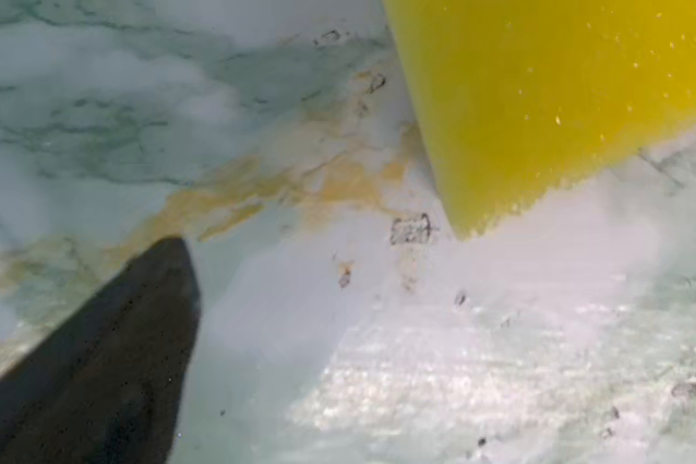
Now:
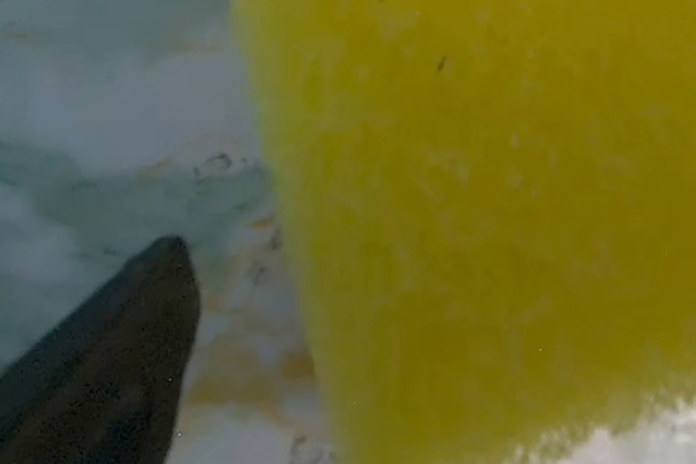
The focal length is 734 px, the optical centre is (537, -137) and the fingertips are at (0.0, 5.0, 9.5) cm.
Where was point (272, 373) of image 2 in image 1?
[375, 176]
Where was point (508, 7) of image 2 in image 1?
out of view
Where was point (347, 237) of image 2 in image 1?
[443, 51]
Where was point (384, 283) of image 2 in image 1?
[469, 77]
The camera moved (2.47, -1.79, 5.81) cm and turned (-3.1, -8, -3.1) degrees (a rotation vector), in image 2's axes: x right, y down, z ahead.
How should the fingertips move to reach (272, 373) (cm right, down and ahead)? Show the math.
Match in image 1: (375, 176)
Lens distortion: small
Corrected for the turn = (375, 176) rotated by (3.1, 8, 3.1) degrees = (467, 118)
Disparity in y = 118 - 373 = -255 px
Pixels from centre = 118 - (-137) = 255 px
Depth = (focal length × move down - pixels from centre × move ahead) / disparity = (734 × (-1.79) - 255 × 5.81) / (-255) = (-1313.86 - 1481.55) / (-255) = -2795.41 / (-255) = 11.0 cm
Right of the camera ≈ -4.0 cm
Down from the camera ≈ 7.2 cm
From the fingertips = (right, down, depth) - fingertips = (-4.0, 7.2, 11.0) - (0.0, 5.0, 9.5) = (-4.0, 2.2, 1.5) cm
Is that point where the fingertips would close? no
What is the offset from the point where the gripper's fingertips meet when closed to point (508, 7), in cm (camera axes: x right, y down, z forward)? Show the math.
Match in image 1: out of view, so can't triangulate
Depth by eye ≈ 10.0 cm
Right of the camera ≈ -0.4 cm
Down from the camera ≈ 1.8 cm
From the fingertips = (right, down, depth) - fingertips = (-0.4, 1.8, 10.0) - (0.0, 5.0, 9.5) = (-0.4, -3.2, 0.5) cm
Is that point where the fingertips would close? no
